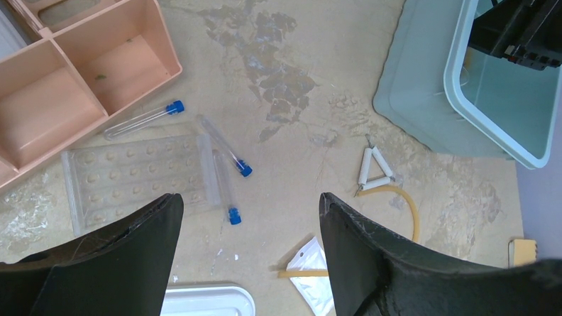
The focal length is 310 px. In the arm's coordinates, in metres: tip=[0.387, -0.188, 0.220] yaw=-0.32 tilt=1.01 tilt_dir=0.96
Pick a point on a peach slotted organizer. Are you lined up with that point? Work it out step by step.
Peach slotted organizer: pixel (40, 99)
Going straight down, the gripper lands at: (178, 191)
Gap right in the picture ≈ -0.124 m
Gap up in the picture ≈ 0.079 m
Picture right, in the arm's axes = (cos(yaw), sin(yaw)) = (cos(-0.32), sin(-0.32)) = (0.949, -0.315)
Picture up, in the arm's axes = (-sin(yaw), cos(yaw)) = (0.315, 0.949)
Move = gap right × picture right + gap up × picture up = -0.124 × (0.949, -0.315) + 0.079 × (0.315, 0.949) = (-0.093, 0.114) m
New position = tip + move = (0.387, -0.188) + (-0.093, 0.114) = (0.294, -0.074) m
Distance to move = √((-0.093)² + 0.114²) = 0.147 m
Lined up (within 0.02 m)? 0.147 ≥ 0.02, so no
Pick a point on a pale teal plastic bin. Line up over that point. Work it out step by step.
Pale teal plastic bin: pixel (475, 113)
Going straight down, the gripper lands at: (178, 191)
Gap right in the picture ≈ 0.287 m
Gap up in the picture ≈ 0.086 m
Picture right, in the arm's axes = (cos(yaw), sin(yaw)) = (cos(-0.32), sin(-0.32)) = (0.949, -0.315)
Picture up, in the arm's axes = (-sin(yaw), cos(yaw)) = (0.315, 0.949)
Move = gap right × picture right + gap up × picture up = 0.287 × (0.949, -0.315) + 0.086 × (0.315, 0.949) = (0.299, -0.009) m
New position = tip + move = (0.387, -0.188) + (0.299, -0.009) = (0.686, -0.197) m
Distance to move = √(0.299² + (-0.009)²) = 0.299 m
Lined up before moving (within 0.02 m)? 0.299 ≥ 0.02, so no
